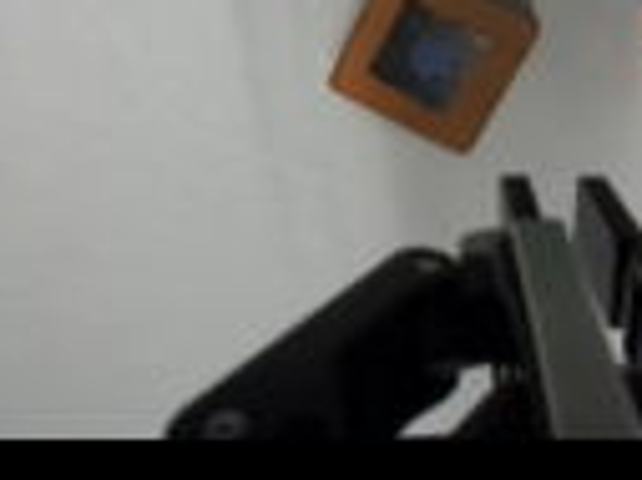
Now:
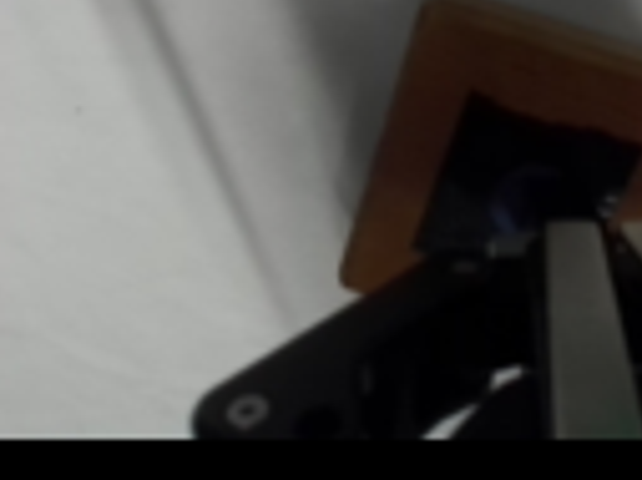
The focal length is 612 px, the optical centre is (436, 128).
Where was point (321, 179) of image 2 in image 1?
[324, 38]
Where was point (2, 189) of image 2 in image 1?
[143, 12]
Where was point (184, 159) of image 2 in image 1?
[250, 12]
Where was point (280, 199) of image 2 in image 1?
[299, 45]
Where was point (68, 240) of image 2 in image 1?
[174, 48]
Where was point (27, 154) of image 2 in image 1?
out of view
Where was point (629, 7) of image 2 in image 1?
out of view
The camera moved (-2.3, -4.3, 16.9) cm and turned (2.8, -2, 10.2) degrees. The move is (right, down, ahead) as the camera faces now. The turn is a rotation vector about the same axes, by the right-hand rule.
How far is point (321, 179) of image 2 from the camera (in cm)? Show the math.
In image 1: (324, 38)
Lens distortion: small
Without the rotation = (324, 38) rotated by (-2.8, 2, -10.2) degrees = (335, 88)
Shift in y = 88 − 179 = -91 px
Pixels from centre = 88 − 128 = -40 px
Depth = (focal length × move down − pixels from centre × move ahead) ÷ shift = (612 × (-4.3) − (-40) × 16.9) ÷ (-91) = (-2631.6 − (-676)) ÷ (-91) = -1955.6 ÷ (-91) = 21.5 cm
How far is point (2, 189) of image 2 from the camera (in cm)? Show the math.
In image 1: (143, 12)
Lens distortion: small
Without the rotation = (143, 12) rotated by (-2.8, 2, -10.2) degrees = (158, 95)
Shift in x = 158 − 2 = 156 px
Pixels from centre = 158 − 436 = -278 px
Depth = (focal length × move right − pixels from centre × move ahead) ÷ shift = (612 × (-2.3) − (-278) × 16.9) ÷ 156 = (-1407.6 − (-4698.2)) ÷ 156 = 3290.6 ÷ 156 = 21.1 cm
